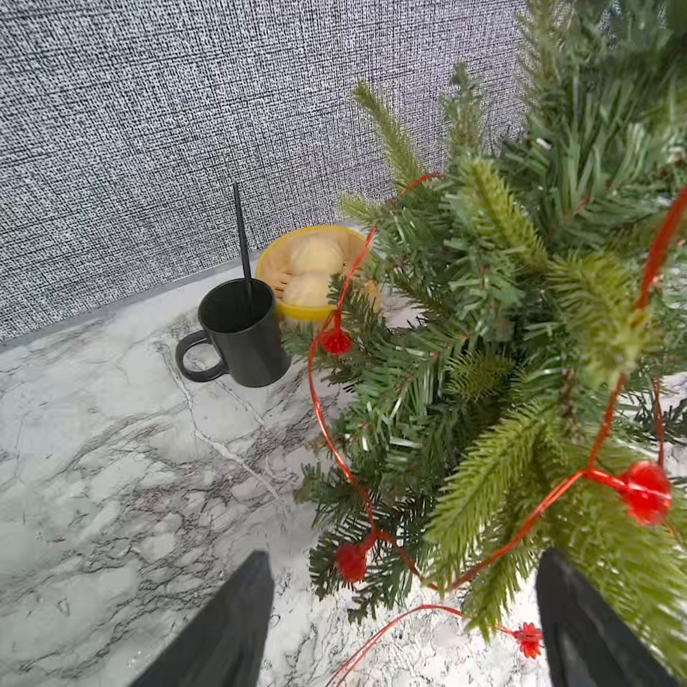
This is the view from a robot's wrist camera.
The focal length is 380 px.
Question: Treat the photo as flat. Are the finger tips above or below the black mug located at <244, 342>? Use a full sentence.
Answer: The finger tips appear below the black mug located at <244, 342> in the photo.

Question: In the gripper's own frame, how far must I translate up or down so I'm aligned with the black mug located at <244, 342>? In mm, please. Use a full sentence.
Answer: The up/down offset of the black mug located at <244, 342> from the tool axis, in the gripper's own frame, is 86 millimeters down.

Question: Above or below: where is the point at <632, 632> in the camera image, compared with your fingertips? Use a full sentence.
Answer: In the camera image, the point at <632, 632> is below the fingertips.

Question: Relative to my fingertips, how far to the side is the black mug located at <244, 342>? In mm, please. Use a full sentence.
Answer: Laterally, the black mug located at <244, 342> lies away from the gripper tips by 158 millimeters left.

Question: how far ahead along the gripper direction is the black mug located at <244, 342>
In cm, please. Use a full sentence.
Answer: The remaining forward travel before the fingers are even with the black mug located at <244, 342> is 30.0 centimeters.

